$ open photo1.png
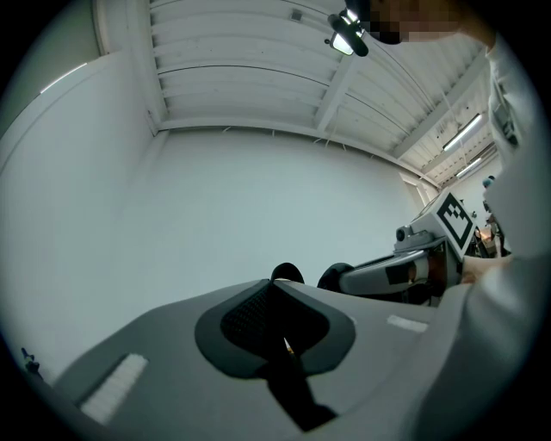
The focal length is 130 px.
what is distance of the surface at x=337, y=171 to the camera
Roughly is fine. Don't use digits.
one hundred fifty-one centimetres
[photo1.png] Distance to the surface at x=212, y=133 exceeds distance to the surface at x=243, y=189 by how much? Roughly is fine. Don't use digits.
twenty-three centimetres
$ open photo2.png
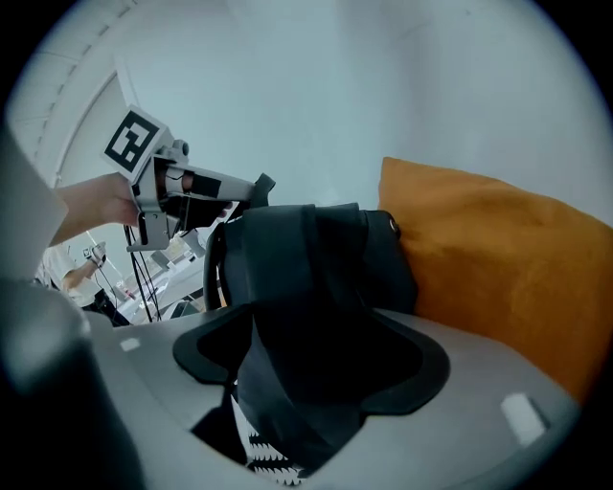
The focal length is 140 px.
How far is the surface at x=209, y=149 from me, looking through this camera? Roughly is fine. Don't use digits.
eighty-one centimetres
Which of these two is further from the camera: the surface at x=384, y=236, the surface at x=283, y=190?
the surface at x=283, y=190
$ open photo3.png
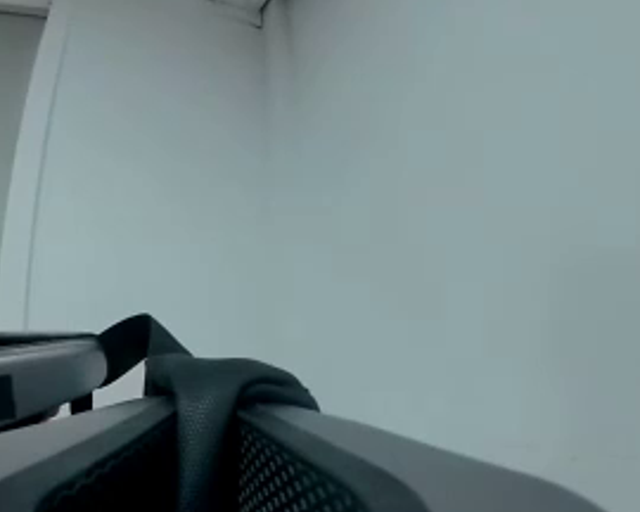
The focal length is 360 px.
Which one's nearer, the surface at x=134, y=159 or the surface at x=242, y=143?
the surface at x=134, y=159
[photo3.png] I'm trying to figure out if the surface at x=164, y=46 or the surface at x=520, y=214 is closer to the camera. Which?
the surface at x=520, y=214
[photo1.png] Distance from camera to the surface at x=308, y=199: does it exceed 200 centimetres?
no
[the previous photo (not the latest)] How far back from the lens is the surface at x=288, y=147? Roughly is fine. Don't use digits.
ninety-three centimetres
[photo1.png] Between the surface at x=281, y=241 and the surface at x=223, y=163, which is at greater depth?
the surface at x=223, y=163
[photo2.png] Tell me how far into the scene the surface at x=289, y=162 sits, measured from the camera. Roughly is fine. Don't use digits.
ninety-nine centimetres
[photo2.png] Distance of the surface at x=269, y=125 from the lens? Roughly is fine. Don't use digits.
eighty-three centimetres
